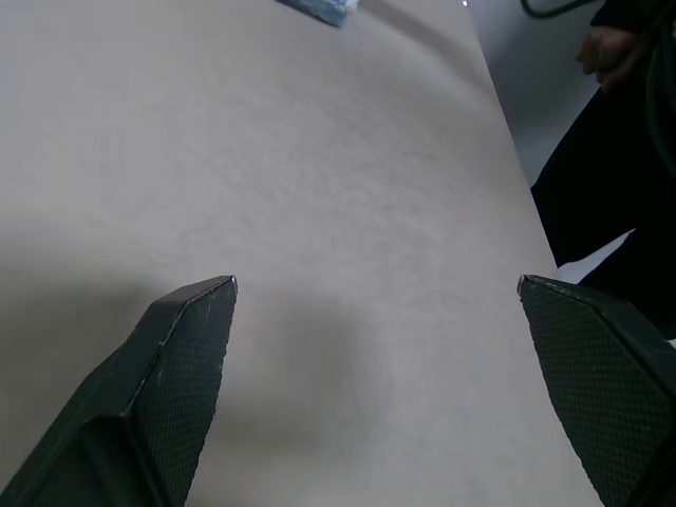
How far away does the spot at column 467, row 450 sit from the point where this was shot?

Roughly 13.9 cm.

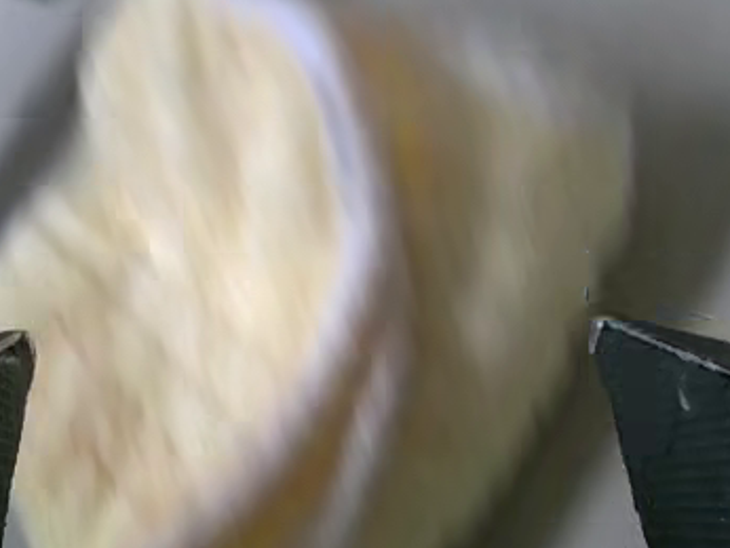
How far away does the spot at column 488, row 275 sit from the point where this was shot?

Roughly 13.4 cm.

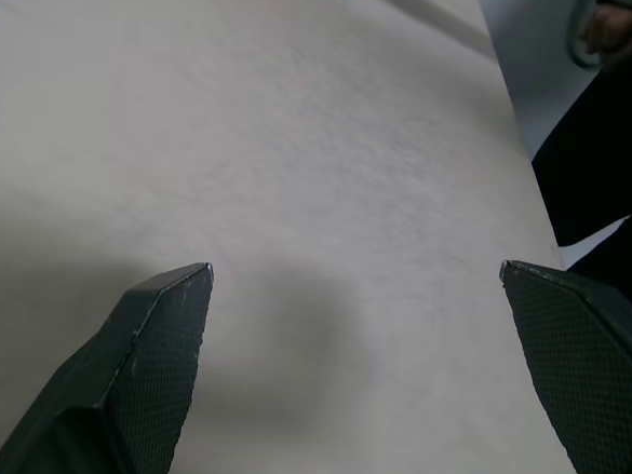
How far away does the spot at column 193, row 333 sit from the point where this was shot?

Roughly 8.9 cm.

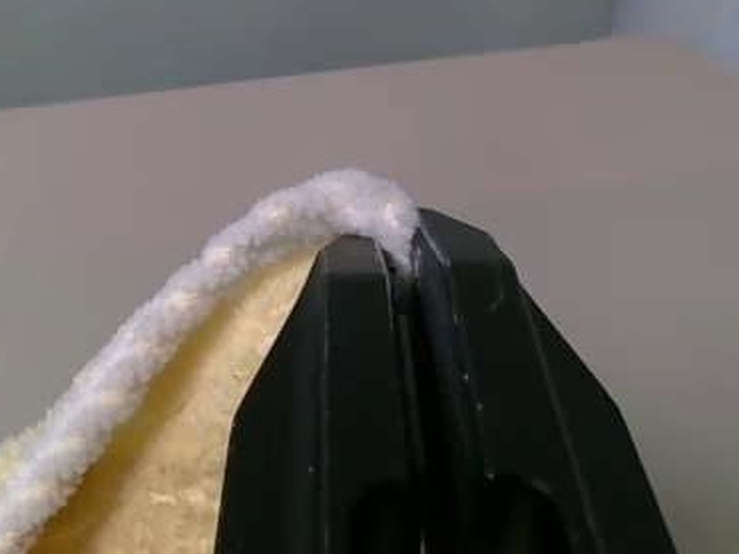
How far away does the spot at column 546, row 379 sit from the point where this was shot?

Roughly 6.9 cm.

